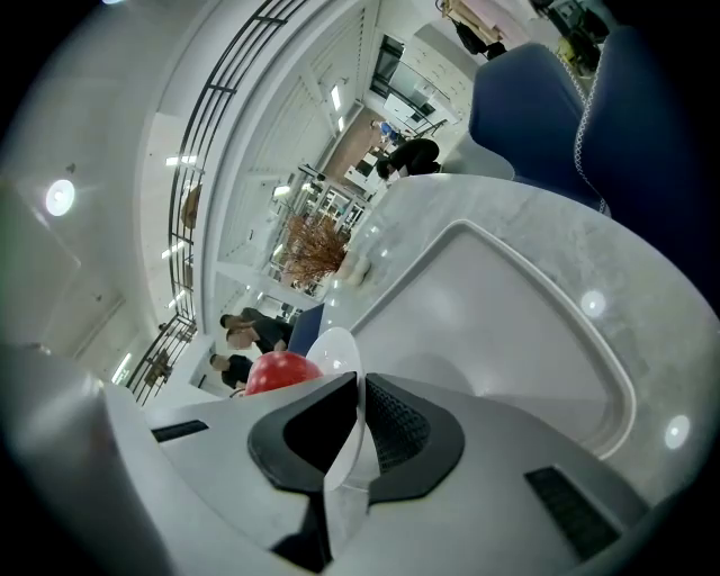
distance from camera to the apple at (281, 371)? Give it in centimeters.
12.8 cm.
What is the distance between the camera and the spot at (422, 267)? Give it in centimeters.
24.1 cm.
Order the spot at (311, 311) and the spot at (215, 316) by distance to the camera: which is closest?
The spot at (311, 311).
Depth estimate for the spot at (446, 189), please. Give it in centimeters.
30.4 cm.
